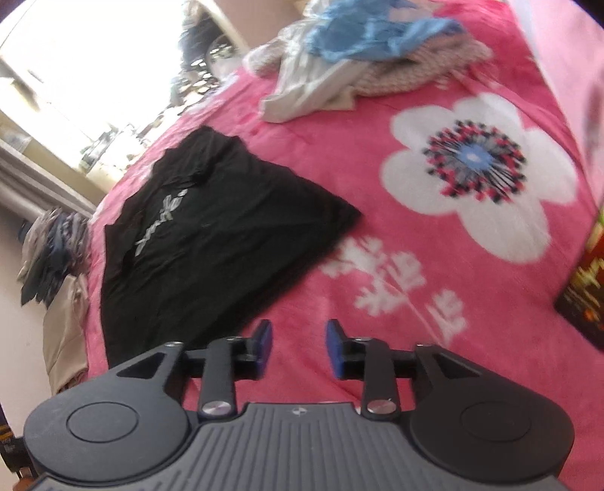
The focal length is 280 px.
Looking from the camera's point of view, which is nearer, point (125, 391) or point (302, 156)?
point (125, 391)

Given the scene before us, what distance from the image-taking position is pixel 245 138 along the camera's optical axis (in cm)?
50.3

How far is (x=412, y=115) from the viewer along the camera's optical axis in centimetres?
32.8

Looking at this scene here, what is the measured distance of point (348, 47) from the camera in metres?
0.379

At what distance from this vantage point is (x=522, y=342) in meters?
0.165

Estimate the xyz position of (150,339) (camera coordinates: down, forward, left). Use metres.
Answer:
(0.118, 0.361, 0.218)

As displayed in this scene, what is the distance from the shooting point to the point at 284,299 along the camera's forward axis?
29.0cm

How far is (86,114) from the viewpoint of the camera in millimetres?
1825

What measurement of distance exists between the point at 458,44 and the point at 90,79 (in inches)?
114.93

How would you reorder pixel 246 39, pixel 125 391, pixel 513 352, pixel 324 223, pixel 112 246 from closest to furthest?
pixel 125 391
pixel 513 352
pixel 324 223
pixel 112 246
pixel 246 39

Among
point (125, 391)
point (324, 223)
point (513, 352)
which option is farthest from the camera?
point (324, 223)

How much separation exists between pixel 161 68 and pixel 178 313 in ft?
8.653

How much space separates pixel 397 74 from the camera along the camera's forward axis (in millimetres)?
351

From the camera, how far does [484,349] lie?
179 millimetres

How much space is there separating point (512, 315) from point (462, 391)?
17.9cm

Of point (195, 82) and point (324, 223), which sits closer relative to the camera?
point (324, 223)

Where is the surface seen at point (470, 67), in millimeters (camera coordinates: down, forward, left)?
(-301, 307, -269)

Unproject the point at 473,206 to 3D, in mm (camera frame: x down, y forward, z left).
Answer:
(-51, 235, -170)

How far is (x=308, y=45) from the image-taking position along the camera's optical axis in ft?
1.402

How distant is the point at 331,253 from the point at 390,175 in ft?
0.375

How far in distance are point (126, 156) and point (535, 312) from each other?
2.864 metres

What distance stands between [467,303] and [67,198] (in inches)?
82.09

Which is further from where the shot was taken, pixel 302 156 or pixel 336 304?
pixel 302 156
